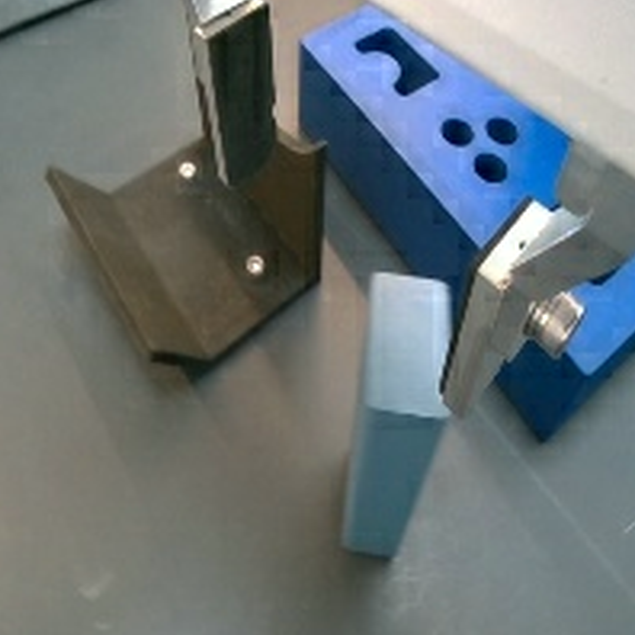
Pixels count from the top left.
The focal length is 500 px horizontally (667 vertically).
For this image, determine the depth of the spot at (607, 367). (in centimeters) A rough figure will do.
24 centimeters.
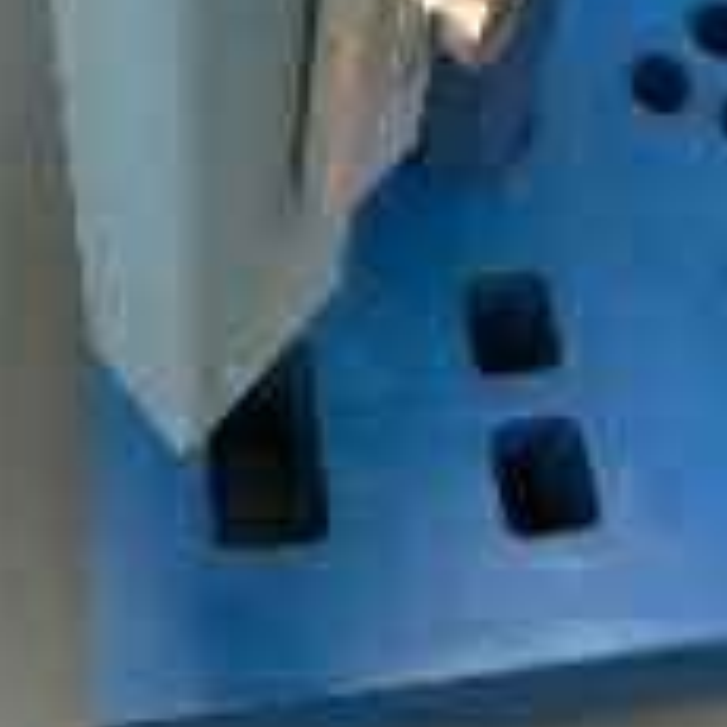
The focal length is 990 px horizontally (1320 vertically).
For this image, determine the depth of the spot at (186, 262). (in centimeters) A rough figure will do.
13 centimeters.
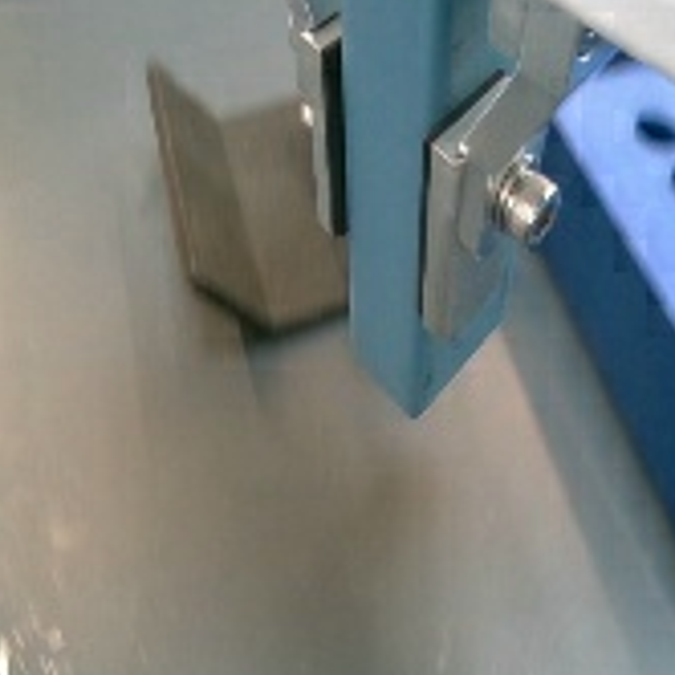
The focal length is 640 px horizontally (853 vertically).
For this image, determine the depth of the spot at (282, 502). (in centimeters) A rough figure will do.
23 centimeters.
